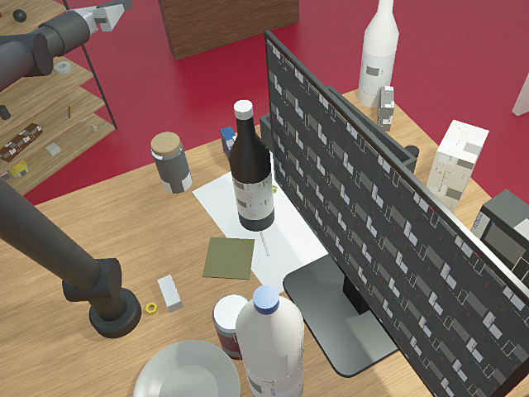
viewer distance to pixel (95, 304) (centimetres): 79.5
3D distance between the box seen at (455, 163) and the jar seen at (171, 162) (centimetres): 55.2
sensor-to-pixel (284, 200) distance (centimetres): 103.3
